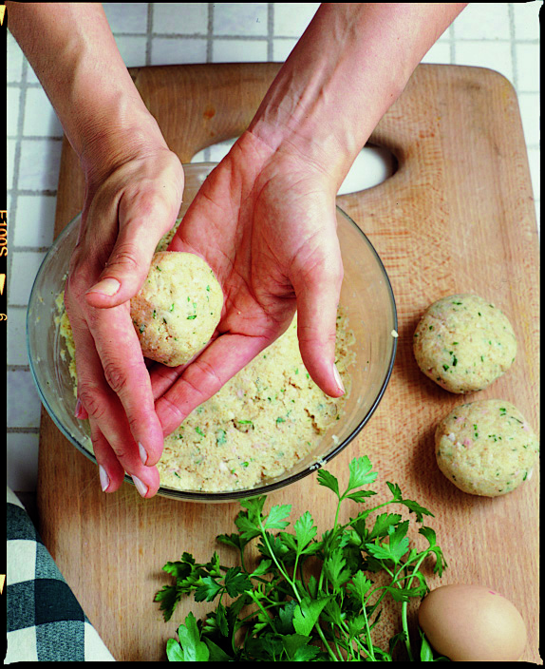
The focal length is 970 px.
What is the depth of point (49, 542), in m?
0.55
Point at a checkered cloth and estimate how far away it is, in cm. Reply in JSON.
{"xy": [42, 601], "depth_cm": 51.9}
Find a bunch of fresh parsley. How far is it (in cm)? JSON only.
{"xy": [304, 596], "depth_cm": 51.6}
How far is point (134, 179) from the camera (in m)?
0.49
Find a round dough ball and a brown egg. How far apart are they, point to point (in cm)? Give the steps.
Round dough ball: at (177, 308), depth ≈ 48.2 cm
Brown egg: at (472, 623), depth ≈ 49.6 cm
Gap across the image ≈ 22.0 cm
Depth gap = 49.6 − 48.2 = 1.4 cm
Distance = √(gap across the image² + depth gap²) = √(22.0² + 1.4²) = 22.0 cm
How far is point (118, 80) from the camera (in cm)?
51.8
